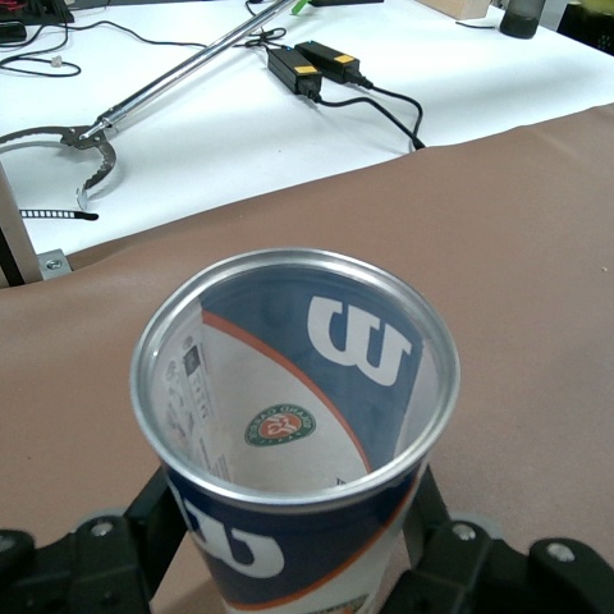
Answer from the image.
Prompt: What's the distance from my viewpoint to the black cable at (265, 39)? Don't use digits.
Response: eighty-six centimetres

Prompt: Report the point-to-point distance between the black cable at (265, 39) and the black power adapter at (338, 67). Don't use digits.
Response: nineteen centimetres

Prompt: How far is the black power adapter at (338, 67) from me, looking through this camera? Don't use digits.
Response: seventy-six centimetres

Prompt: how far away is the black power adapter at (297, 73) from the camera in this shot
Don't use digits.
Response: seventy-one centimetres

